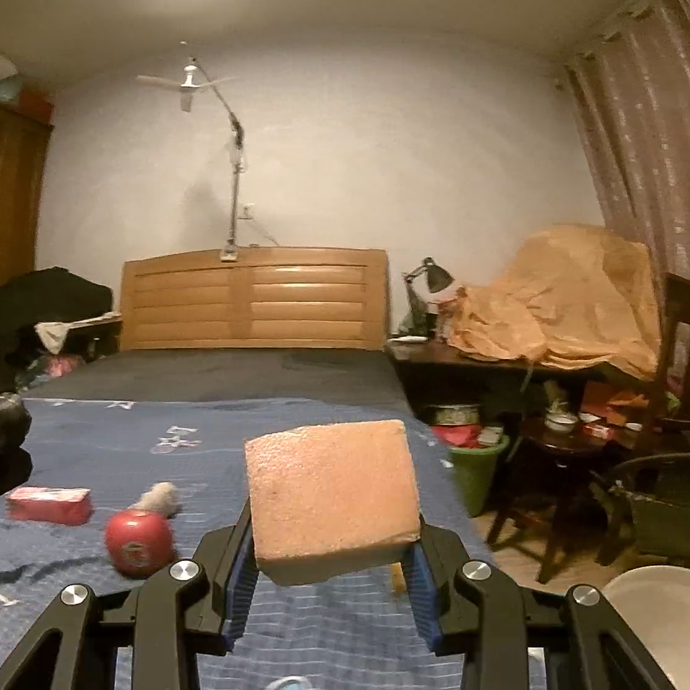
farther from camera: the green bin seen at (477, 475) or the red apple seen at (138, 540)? the green bin
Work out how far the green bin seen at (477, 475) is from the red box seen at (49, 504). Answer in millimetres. 1224 millimetres
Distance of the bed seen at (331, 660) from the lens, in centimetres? 24.7 centimetres
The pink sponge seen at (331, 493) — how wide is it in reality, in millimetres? 43 millimetres
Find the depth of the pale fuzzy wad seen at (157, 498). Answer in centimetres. 45.1 centimetres
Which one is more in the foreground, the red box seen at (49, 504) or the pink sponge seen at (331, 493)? the pink sponge
